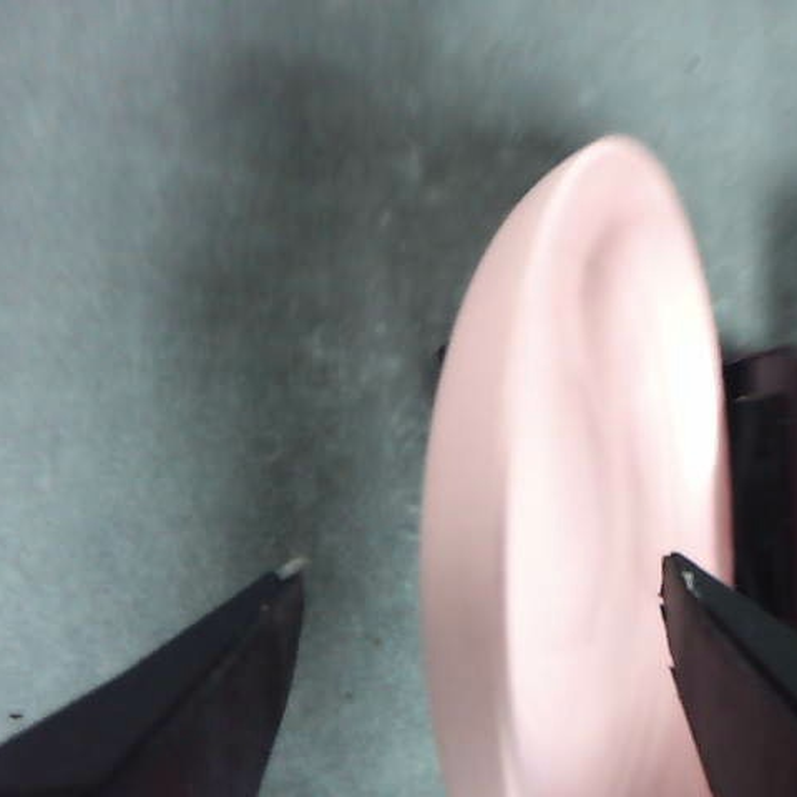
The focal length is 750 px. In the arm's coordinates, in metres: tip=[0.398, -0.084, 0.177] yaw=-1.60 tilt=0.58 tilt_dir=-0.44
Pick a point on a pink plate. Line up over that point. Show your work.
Pink plate: at (606, 449)
Spot straight below the gripper: (489, 580)
Gap right in the picture ≈ 0.063 m
Gap up in the picture ≈ 0.032 m
Picture right, in the arm's axes = (cos(yaw), sin(yaw)) = (cos(-1.60), sin(-1.60)) = (-0.029, -1.000)
Picture up, in the arm's axes = (-sin(yaw), cos(yaw)) = (1.000, -0.029)
Move = gap right * picture right + gap up * picture up = 0.063 * (-0.029, -1.000) + 0.032 * (1.000, -0.029) = (0.030, -0.064) m
Target = tip + move = (0.398, -0.084) + (0.030, -0.064) = (0.428, -0.148) m
Distance to move = sqrt(0.030^2 + (-0.064)^2) = 0.071 m
Lined up to begin with (within 0.02 m)? 0.071 >= 0.02, so no
